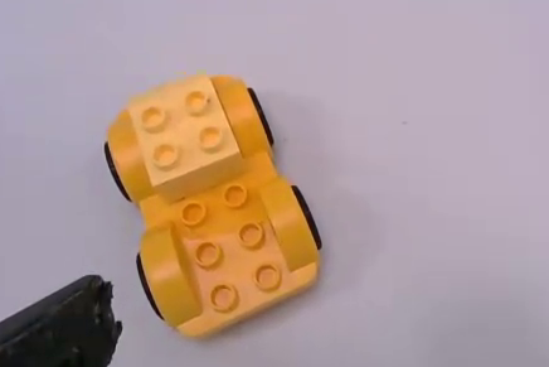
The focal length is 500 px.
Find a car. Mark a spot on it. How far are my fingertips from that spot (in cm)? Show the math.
Where the fingertips would meet: at (352, 301), depth: about 9.5 cm
Car: at (233, 264), depth: about 17.1 cm
Ahead = object depth - fingertip depth = 17.1 - 9.5 = 7.6 cm
Right of the fingertips: about -4.1 cm
Down from the fingertips: about 1.5 cm
Total distance = sqrt(ahead^2 + right^2 + down^2) = sqrt(7.6^2 + (-4.1)^2 + 1.5^2) = 8.8 cm
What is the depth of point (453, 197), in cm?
20.7
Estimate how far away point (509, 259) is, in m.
0.195
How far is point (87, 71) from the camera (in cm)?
23.1
